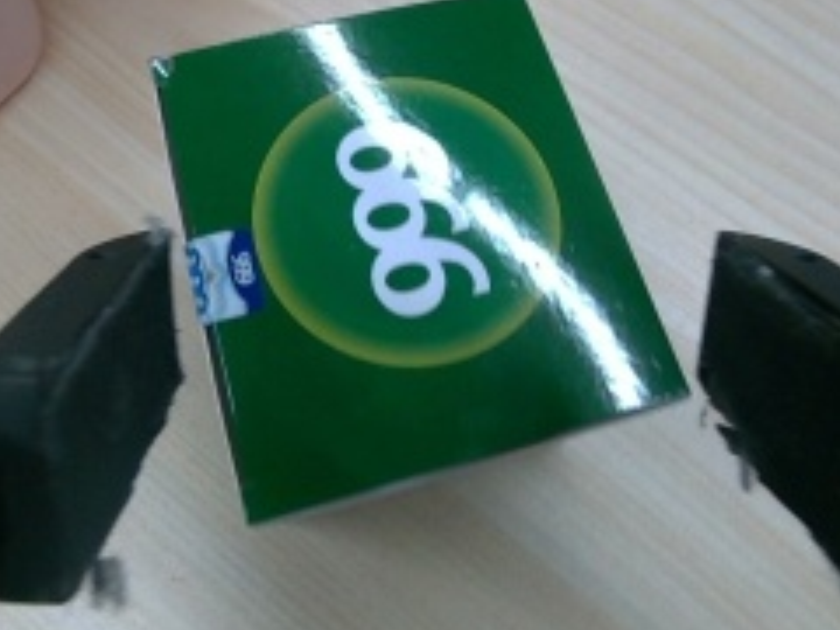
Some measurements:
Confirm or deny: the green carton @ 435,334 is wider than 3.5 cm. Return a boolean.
true
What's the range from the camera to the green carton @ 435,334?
About 12.7 cm.
